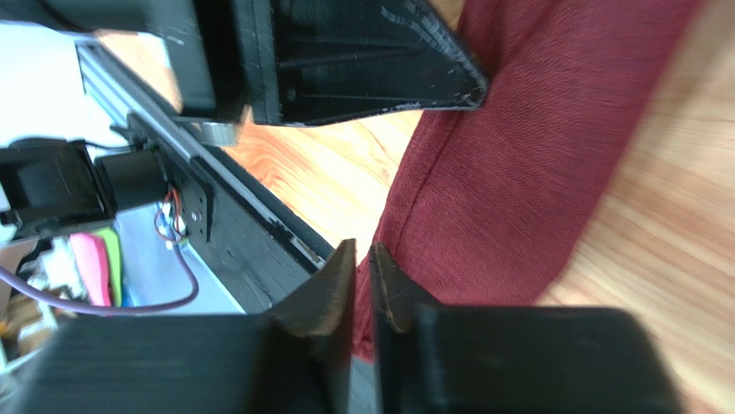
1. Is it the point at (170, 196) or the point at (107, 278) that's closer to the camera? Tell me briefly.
Going with the point at (170, 196).
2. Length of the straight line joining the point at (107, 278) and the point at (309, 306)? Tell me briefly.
approx 907mm
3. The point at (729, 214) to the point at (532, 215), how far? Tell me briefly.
Looks like 59mm.
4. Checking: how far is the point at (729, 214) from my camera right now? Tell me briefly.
The depth is 114mm.
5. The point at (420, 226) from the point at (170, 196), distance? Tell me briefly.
Around 333mm.
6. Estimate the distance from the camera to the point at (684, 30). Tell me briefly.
107mm or so.
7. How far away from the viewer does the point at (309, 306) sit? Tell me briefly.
About 83mm.
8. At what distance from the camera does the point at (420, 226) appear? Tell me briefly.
190mm from the camera.
